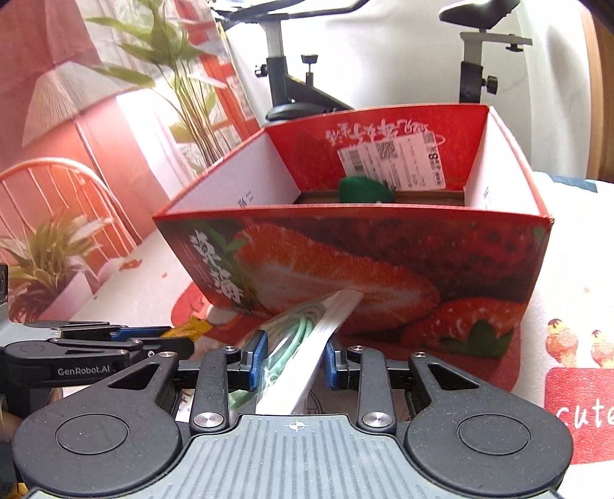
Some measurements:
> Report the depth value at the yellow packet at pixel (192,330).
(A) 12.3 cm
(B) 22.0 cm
(B) 22.0 cm
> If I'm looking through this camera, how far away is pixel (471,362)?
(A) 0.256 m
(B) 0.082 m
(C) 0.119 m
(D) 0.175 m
(D) 0.175 m
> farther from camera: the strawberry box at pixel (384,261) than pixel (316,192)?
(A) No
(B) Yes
(A) No
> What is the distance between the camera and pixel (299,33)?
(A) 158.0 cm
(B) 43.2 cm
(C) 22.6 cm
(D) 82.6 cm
(D) 82.6 cm
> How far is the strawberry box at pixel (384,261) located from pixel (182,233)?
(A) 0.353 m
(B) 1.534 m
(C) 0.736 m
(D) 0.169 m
(D) 0.169 m
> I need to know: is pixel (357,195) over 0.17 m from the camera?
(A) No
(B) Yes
(B) Yes
